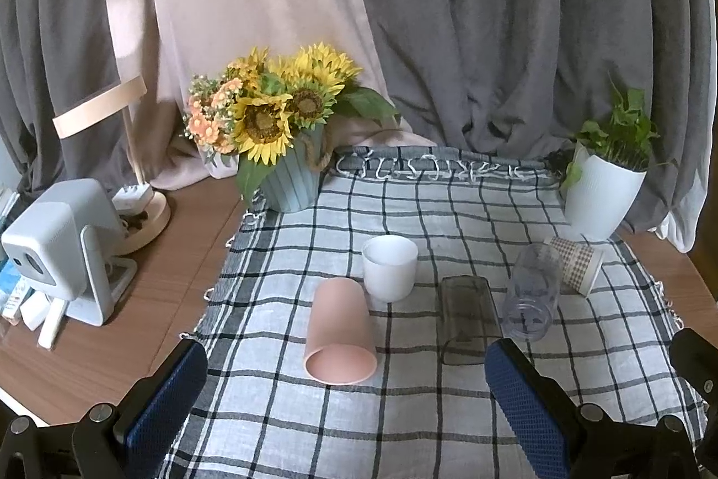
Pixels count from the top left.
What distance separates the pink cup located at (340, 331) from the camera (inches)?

12.5 inches

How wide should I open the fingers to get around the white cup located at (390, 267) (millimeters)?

63 millimeters

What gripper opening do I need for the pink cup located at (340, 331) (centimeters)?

6.8 centimeters

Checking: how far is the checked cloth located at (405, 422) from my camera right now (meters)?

0.304 meters

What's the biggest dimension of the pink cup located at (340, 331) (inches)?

4.7 inches

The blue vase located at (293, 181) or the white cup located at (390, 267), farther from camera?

the blue vase

